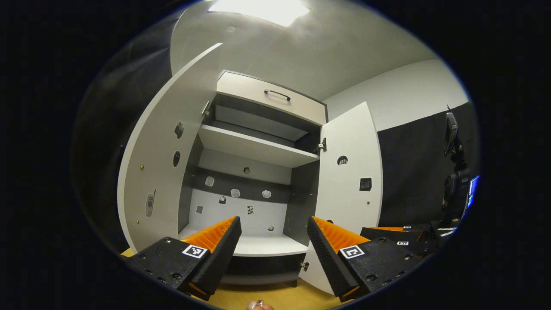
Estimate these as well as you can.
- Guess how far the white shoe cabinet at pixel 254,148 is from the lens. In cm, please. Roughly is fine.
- 52 cm
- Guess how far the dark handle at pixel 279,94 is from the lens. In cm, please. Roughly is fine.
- 50 cm
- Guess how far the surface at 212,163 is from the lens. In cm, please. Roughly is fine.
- 64 cm
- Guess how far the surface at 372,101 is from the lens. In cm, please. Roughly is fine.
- 125 cm
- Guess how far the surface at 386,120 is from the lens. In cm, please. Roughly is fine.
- 103 cm
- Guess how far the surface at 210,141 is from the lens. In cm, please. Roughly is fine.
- 50 cm
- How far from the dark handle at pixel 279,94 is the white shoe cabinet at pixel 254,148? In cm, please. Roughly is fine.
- 27 cm
